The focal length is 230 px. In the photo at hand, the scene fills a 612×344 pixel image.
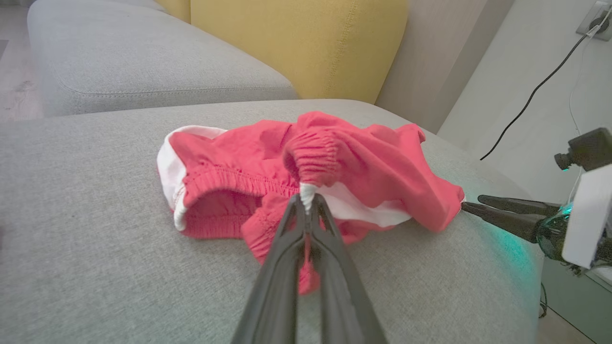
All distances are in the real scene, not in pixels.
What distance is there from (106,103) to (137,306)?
42.4 centimetres

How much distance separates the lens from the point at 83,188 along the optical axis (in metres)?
0.164

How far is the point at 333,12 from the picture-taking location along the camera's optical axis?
60.9cm

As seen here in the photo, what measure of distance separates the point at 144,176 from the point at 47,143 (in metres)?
0.103

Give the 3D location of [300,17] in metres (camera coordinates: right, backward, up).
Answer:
(-0.014, -0.683, 0.494)

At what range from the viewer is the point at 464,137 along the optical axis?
962 mm

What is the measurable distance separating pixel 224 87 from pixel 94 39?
0.319 m

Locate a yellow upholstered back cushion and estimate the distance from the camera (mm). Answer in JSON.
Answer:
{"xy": [296, 43], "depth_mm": 718}

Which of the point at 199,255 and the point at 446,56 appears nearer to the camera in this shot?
the point at 199,255

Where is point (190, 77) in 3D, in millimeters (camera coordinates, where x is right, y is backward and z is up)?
(-248, -495, 227)

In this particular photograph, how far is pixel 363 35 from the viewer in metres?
0.638

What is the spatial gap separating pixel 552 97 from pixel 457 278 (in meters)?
0.940

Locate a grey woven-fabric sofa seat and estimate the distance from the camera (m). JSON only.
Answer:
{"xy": [95, 248], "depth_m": 0.133}

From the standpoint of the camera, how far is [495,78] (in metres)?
0.836

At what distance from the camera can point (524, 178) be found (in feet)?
2.793

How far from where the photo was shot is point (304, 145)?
0.370 feet

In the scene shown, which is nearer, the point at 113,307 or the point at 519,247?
the point at 113,307

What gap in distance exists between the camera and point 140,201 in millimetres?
167

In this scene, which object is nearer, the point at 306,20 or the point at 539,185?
the point at 306,20
